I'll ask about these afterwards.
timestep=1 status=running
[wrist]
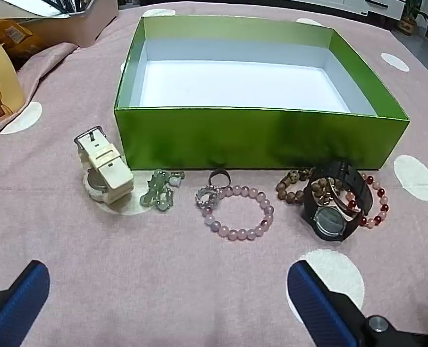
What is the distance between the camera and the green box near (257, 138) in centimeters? 24.6 cm
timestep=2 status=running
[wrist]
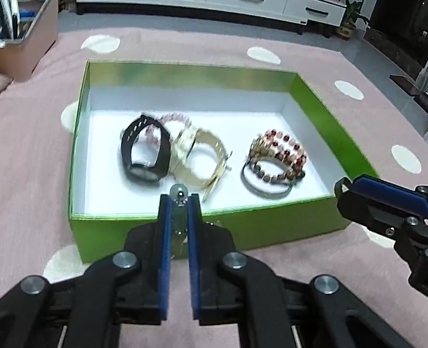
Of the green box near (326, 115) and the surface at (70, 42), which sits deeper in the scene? the surface at (70, 42)
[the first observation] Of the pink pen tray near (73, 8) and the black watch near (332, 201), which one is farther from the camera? the pink pen tray
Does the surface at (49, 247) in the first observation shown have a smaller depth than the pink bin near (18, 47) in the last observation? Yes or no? yes
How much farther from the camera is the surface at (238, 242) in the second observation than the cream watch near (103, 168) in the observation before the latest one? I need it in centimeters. 4.9 cm
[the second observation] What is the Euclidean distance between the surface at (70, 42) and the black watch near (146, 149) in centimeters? 29.6 cm
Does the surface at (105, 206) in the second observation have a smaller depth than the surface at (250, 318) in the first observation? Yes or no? no
